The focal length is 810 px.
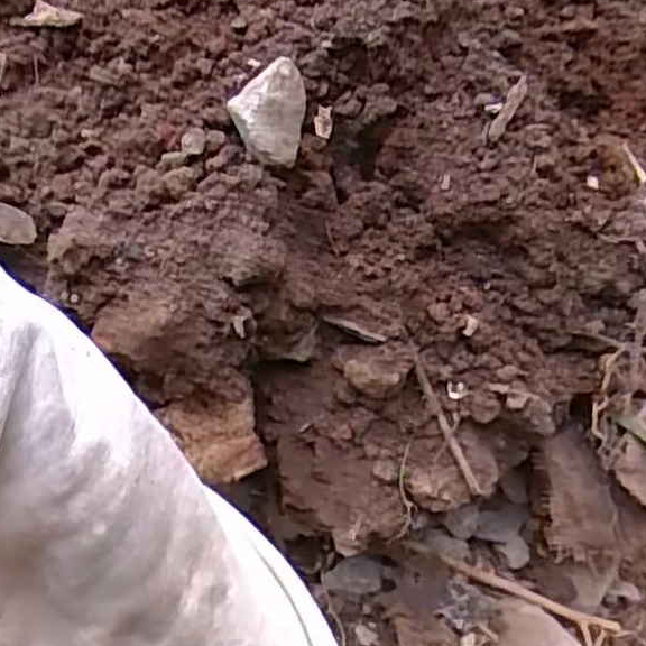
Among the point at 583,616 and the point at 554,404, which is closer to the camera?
the point at 554,404

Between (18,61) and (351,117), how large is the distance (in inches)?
7.04

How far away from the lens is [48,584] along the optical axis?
288mm

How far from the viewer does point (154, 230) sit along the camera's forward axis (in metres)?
0.394

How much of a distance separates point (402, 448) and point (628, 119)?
0.765 feet

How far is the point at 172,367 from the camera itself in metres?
0.395

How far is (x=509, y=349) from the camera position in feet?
1.481

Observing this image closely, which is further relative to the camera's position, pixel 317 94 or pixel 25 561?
pixel 317 94

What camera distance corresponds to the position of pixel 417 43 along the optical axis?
0.414 metres

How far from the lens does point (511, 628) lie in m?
0.538

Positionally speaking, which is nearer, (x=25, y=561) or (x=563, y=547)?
(x=25, y=561)

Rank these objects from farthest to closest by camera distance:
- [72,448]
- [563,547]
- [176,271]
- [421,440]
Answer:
1. [563,547]
2. [421,440]
3. [176,271]
4. [72,448]

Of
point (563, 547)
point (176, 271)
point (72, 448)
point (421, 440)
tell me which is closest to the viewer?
point (72, 448)

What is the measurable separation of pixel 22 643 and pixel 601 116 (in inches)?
16.04

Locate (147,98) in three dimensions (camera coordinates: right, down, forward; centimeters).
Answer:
(-9.3, -11.7, 42.0)

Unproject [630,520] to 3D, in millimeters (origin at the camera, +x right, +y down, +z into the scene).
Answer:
(186, 122, 512)

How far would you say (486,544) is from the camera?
564 mm

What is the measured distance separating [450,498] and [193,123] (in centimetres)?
24.0

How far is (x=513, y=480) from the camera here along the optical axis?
0.579 meters

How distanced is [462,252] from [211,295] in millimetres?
142

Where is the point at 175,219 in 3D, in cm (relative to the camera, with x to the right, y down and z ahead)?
(-7.3, -5.1, 39.5)

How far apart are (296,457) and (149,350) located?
0.128m

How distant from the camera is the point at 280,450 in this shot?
1.558 feet
